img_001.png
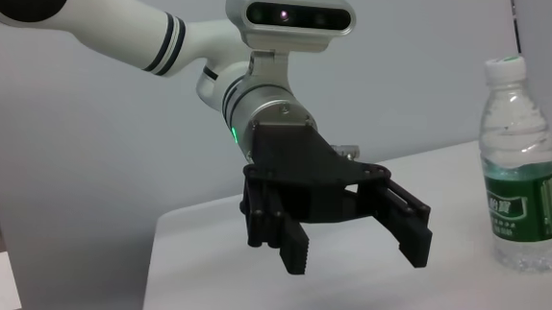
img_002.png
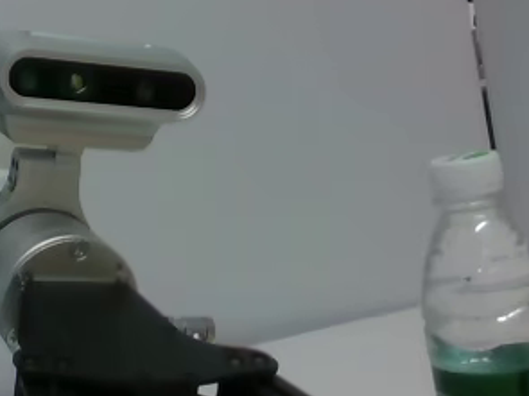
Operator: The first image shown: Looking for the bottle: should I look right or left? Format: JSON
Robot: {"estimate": "right"}
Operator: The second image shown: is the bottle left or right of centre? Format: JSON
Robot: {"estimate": "right"}
